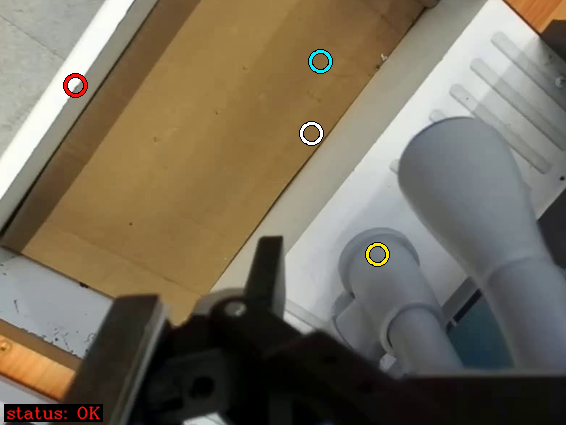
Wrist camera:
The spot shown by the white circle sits 39.4 cm from the camera.
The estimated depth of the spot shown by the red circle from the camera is 29.3 cm.
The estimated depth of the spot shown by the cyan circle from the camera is 37.5 cm.
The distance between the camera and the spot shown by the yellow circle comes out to 29.4 cm.
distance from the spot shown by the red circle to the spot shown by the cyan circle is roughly 16.4 cm
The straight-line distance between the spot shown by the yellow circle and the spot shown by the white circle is 13.3 cm.
